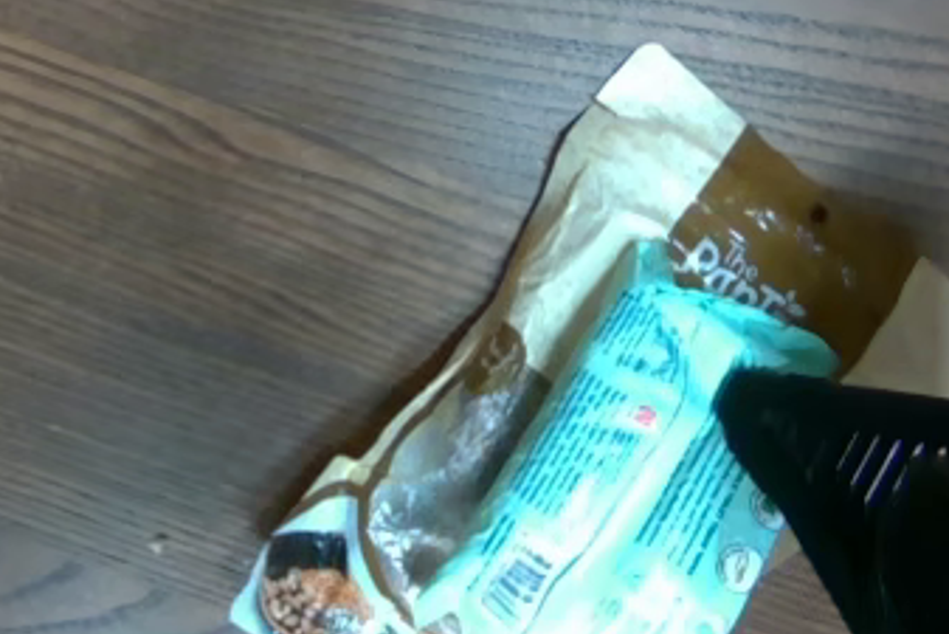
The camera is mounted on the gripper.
[request] Test item: indicate whether the teal packet at x=595, y=584 is located left or right of the gripper. Tell me briefly.
[reply] From what I can see, right.
[request] Estimate the left/right move needed to align the gripper with the barcode at x=513, y=593. Tell me briefly.
[reply] Looks like 3.4 centimetres to the right.
[request] Vertically, in the tool's frame, how far is it from the tool tip's line to the teal packet at x=595, y=584? Tell me briefly.
[reply] Just 14.2 centimetres down.
[request] Tell me the distance from the camera to the teal packet at x=595, y=584. Answer in a sentence.
[reply] I'd say 25.7 centimetres.
